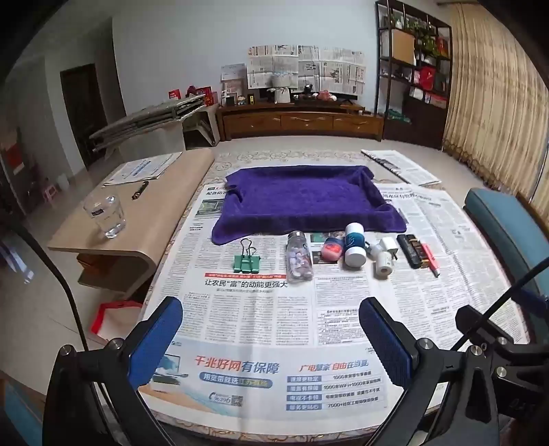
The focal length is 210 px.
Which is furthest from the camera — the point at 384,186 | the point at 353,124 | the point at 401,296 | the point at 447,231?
the point at 353,124

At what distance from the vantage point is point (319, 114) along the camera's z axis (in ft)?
6.144

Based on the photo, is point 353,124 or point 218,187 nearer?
point 218,187

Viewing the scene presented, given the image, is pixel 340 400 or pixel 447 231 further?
pixel 447 231

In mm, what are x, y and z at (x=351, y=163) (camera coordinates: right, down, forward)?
(261, -243, 616)

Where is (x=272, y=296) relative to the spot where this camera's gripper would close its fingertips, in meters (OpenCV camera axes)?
(0.003, 0.050, 0.171)

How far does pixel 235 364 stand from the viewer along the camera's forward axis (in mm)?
231

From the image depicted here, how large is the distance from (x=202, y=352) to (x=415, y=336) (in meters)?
0.300

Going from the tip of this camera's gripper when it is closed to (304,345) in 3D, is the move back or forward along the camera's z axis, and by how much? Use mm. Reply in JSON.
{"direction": "forward", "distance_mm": 114}

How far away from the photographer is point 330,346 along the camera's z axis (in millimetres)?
241

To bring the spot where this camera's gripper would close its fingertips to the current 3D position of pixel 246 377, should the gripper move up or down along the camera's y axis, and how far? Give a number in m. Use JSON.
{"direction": "down", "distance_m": 0.136}

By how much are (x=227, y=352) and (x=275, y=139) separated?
2.126 metres

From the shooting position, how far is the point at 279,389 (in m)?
0.206

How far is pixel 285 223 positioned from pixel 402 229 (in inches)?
9.82

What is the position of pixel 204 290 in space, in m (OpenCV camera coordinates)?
(-0.104, 0.081, 0.314)

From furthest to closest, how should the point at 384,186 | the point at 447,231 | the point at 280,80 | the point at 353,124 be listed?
the point at 353,124
the point at 280,80
the point at 384,186
the point at 447,231

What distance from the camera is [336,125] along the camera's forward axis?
1.939 meters

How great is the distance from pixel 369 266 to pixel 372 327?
0.265 meters

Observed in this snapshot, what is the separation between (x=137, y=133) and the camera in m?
1.147

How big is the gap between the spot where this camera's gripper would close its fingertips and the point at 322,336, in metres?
0.168

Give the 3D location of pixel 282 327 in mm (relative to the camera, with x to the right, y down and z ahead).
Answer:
(16, 119, 267)

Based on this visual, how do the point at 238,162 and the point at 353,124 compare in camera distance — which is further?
the point at 353,124

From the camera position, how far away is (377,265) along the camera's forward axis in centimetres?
30.8

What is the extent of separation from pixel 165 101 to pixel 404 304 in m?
2.972

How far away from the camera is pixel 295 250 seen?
0.328 meters

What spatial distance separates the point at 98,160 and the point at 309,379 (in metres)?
4.145

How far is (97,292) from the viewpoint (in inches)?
19.88
